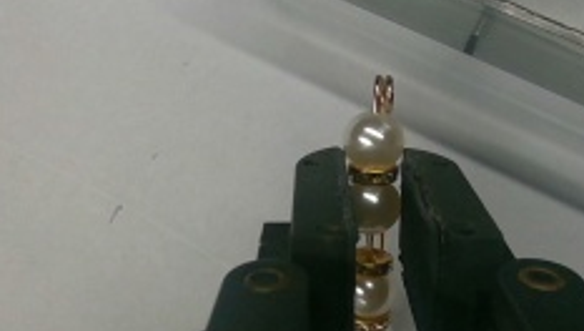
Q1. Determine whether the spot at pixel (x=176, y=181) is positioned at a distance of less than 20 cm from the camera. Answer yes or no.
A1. Yes.

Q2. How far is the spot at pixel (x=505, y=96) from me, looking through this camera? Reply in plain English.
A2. About 13.5 cm.

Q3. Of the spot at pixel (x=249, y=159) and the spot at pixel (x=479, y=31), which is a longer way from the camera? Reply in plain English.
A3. The farther one is the spot at pixel (x=249, y=159).

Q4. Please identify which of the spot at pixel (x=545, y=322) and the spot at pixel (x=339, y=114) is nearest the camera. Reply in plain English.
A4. That's the spot at pixel (x=545, y=322).

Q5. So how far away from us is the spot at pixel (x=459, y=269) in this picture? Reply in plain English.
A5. 7.4 cm from the camera.

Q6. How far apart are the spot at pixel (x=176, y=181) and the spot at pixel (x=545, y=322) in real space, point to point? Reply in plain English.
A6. Roughly 11.0 cm in a straight line.

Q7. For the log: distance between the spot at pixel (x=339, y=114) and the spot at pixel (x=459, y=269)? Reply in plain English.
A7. They're about 7.6 cm apart.

